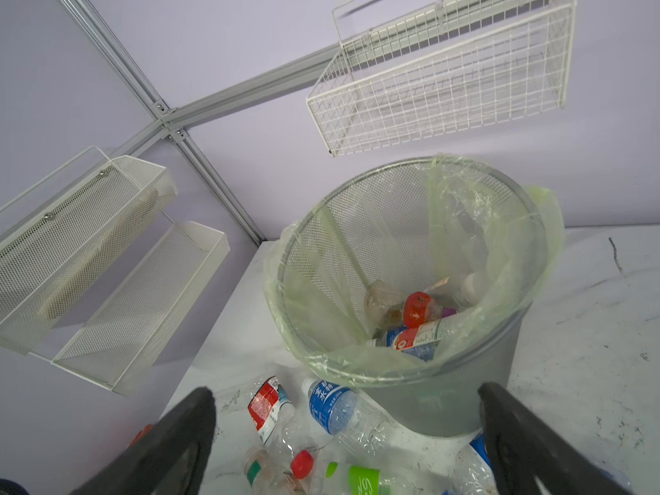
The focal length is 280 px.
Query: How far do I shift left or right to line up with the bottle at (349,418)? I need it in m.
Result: 0.012 m right
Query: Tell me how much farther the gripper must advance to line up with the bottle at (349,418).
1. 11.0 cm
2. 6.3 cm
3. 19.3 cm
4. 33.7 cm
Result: 3. 19.3 cm
